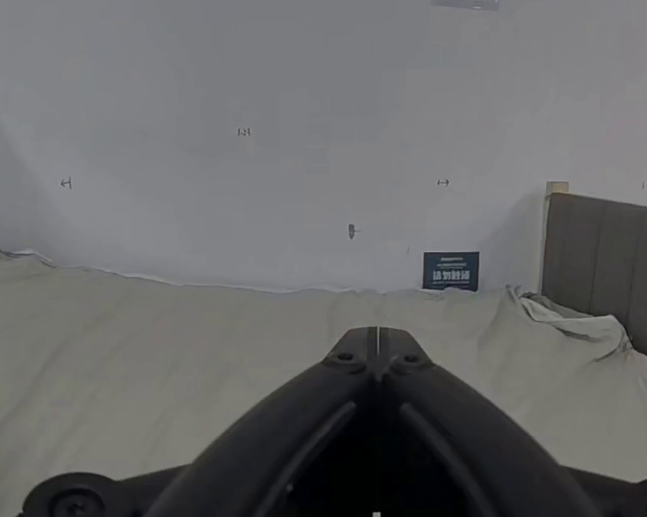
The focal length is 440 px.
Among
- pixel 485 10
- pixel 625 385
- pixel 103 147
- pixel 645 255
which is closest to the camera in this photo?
pixel 625 385

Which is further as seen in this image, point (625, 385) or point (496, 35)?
point (496, 35)

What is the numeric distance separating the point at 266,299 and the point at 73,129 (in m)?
0.87

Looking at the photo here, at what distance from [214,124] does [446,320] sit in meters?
0.87

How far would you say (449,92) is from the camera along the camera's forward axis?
1197mm

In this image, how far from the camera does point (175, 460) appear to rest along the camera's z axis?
0.53 meters

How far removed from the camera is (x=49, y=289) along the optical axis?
1042 millimetres

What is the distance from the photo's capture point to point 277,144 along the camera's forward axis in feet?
4.14

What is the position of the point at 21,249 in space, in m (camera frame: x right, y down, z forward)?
(-1.118, 0.039, 1.393)

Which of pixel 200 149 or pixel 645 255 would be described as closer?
pixel 645 255

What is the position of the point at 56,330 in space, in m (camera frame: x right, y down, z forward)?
(-0.558, 0.182, 0.821)

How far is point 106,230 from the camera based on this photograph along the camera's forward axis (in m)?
1.35

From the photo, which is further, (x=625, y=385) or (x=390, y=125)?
(x=390, y=125)

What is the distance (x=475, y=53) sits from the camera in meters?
1.16

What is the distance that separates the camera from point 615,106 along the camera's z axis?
1.17 metres

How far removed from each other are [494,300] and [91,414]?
97.2 centimetres

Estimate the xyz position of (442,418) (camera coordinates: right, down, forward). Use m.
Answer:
(0.020, 0.030, 0.075)

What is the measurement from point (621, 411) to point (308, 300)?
2.643 feet

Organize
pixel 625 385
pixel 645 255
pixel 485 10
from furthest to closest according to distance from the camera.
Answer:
pixel 485 10 > pixel 645 255 > pixel 625 385

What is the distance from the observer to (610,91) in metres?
1.16

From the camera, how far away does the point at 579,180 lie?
48.52 inches

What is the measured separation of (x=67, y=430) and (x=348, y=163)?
1.00 meters

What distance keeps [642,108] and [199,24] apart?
1538 mm
